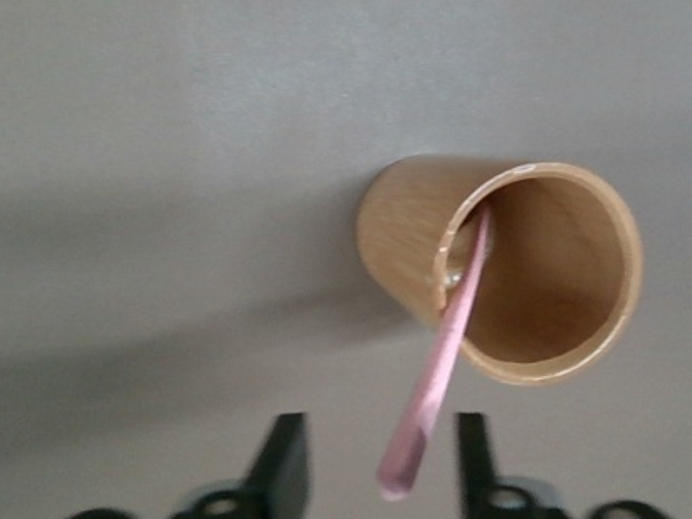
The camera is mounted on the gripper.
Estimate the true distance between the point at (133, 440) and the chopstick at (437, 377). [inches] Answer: 7.6 in
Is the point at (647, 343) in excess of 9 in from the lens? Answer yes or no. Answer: Yes
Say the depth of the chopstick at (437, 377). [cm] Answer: 18.5 cm
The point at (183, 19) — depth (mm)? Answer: 291 mm
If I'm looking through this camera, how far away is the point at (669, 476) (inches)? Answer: 15.4 in
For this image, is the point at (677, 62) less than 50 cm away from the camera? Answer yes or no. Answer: Yes
